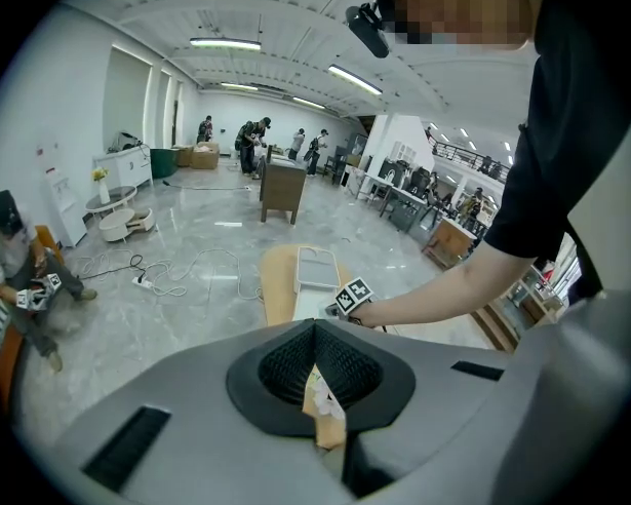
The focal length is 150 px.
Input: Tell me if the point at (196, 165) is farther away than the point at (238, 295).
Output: yes
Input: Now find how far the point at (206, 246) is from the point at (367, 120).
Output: 22.4 ft
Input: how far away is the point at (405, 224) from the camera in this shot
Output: 11.0 ft
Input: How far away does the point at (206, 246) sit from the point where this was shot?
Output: 4.5 ft
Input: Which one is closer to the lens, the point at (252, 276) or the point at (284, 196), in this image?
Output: the point at (252, 276)
